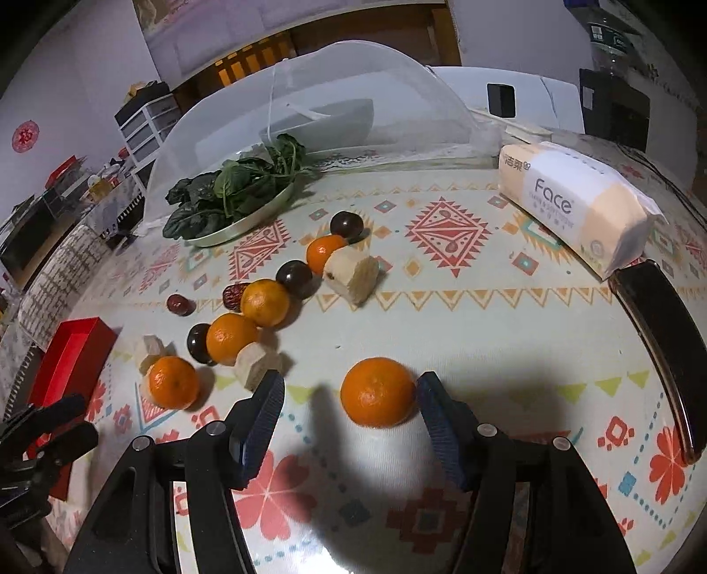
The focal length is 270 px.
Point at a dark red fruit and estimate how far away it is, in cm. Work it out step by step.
Pixel: (295, 273)
Edges: (283, 264), (309, 288)
Apparent size = √((309 − 283)² + (288 − 264)²) = 35 px
Actual size ≈ 2.6 cm
Distance = focal length × actual size / apparent size = 270 × 2.6 / 35 = 20.1 cm
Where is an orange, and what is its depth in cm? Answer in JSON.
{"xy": [379, 387], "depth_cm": 11.2}
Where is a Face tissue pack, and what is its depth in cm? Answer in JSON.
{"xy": [558, 178], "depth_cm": 14.2}
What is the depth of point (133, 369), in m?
0.196
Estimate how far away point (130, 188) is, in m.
1.121
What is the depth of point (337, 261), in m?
0.166
